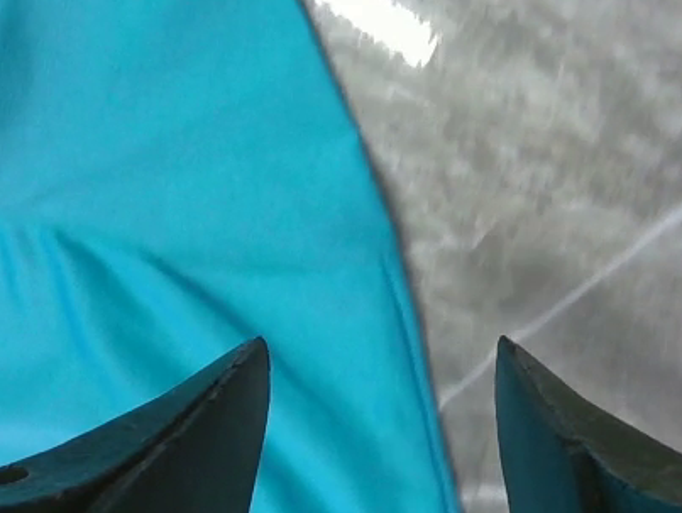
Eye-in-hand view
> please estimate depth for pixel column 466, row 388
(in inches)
About 8.3 in.
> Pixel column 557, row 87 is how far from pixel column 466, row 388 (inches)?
About 3.8 in.
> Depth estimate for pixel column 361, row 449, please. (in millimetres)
About 220 mm.
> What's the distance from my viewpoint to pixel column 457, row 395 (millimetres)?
About 211 mm.
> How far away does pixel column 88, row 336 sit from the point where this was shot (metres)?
About 0.235 m.
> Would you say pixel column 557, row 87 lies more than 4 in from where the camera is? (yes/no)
Yes.
